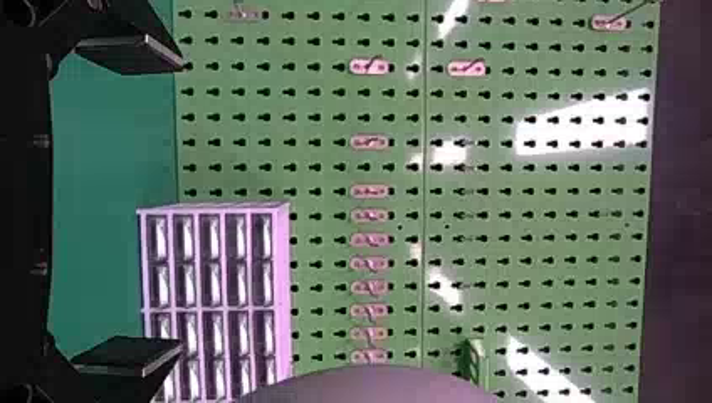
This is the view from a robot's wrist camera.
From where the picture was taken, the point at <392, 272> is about 760mm away.
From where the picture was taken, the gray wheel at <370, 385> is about 162mm away.
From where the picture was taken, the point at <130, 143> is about 556mm away.
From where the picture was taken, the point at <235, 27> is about 709mm away.
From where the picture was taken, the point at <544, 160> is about 761mm away.
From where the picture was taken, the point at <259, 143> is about 758mm away.
